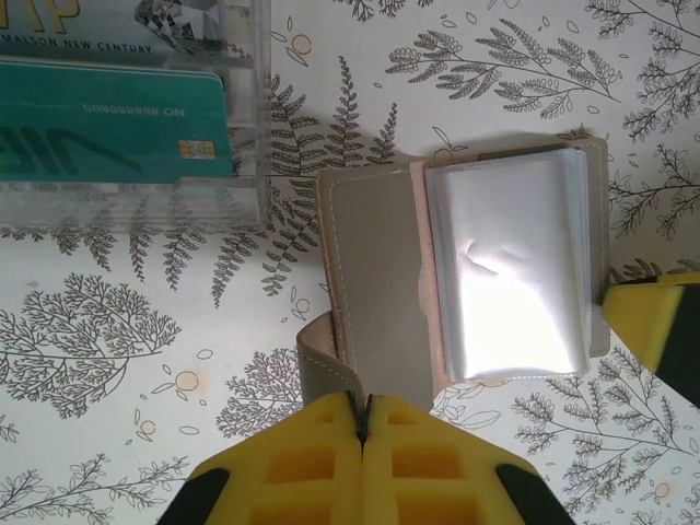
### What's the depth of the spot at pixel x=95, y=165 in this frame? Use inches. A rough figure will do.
Looks like 5 inches.

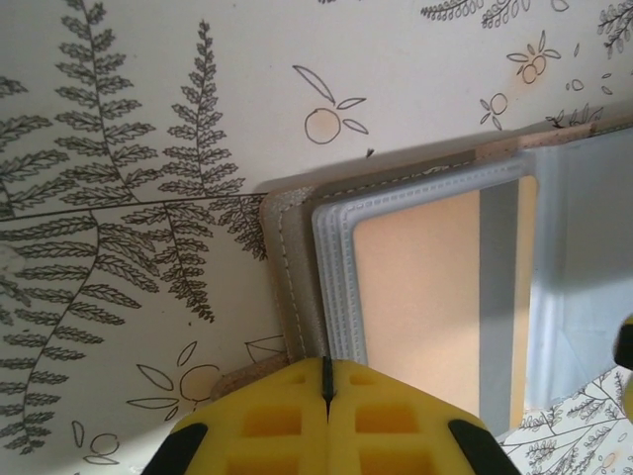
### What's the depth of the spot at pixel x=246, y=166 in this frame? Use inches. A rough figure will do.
Looks like 3 inches.

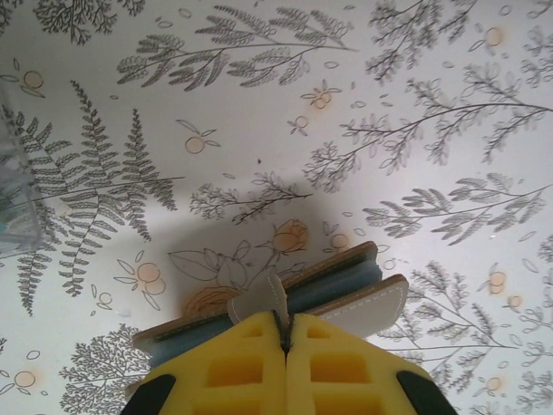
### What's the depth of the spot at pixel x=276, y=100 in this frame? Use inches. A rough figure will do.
Looks like 7 inches.

